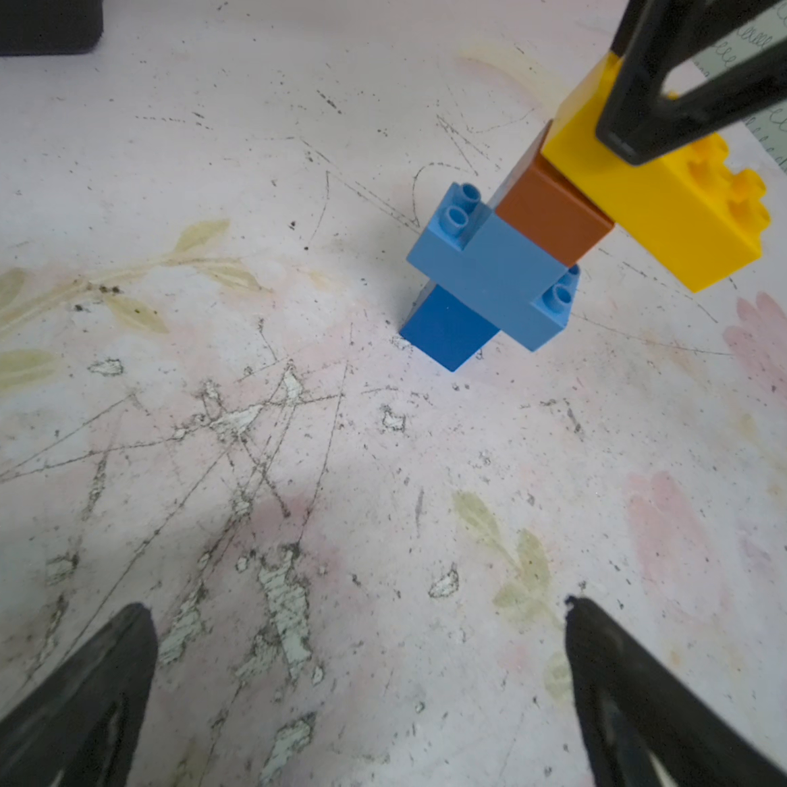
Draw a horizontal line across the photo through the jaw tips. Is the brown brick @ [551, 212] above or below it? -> Above.
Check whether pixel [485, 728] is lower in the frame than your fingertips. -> Yes.
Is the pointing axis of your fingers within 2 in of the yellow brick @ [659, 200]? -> No.
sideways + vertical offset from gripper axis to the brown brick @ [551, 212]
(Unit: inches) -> 2.3 right, then 2.6 up
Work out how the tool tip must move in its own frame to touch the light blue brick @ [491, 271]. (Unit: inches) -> 1.9 right, then 1.7 up, then 3.9 forward
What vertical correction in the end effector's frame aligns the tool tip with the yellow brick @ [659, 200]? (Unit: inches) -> 2.8 up
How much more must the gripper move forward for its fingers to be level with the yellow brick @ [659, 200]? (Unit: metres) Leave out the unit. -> 0.070
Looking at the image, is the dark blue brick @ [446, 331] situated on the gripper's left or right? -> right
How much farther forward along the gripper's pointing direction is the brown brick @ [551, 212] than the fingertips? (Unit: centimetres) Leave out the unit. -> 8.5
